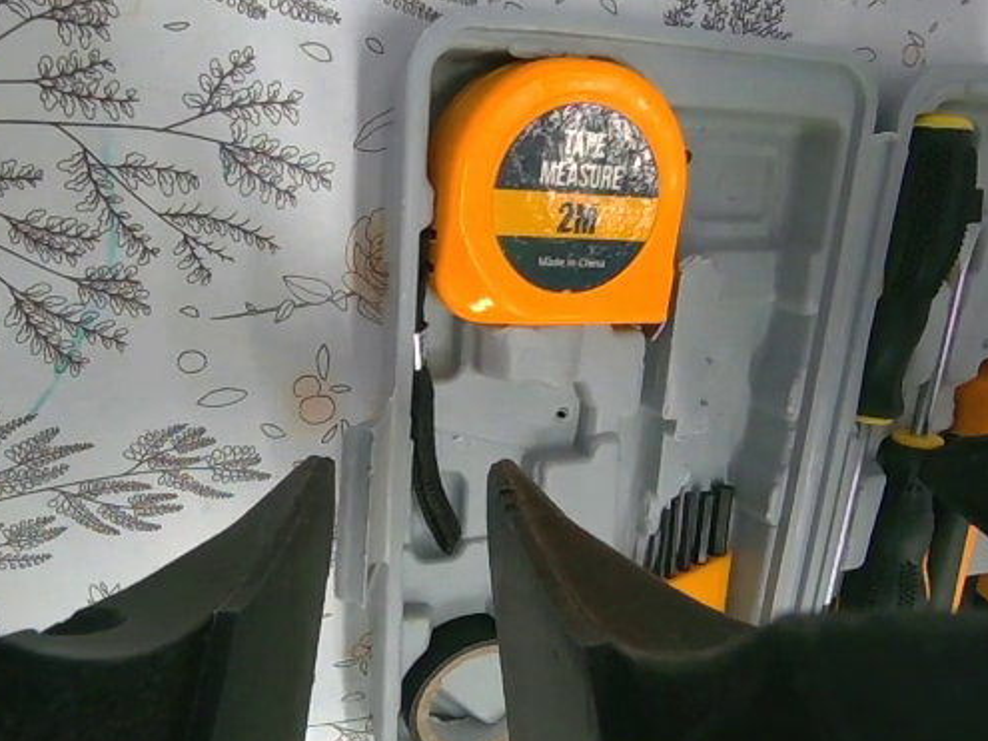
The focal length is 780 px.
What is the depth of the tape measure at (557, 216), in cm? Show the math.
Actual span ~ 5.7 cm
Edge pixels: (557, 58), (557, 322)
Apparent span = 322 - 58 = 264 px
Distance = focal length * actual span / apparent span = 780 * 5.7 / 264 = 16.8 cm
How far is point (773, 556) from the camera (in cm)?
23.4
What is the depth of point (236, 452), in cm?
18.9
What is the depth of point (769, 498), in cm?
23.0
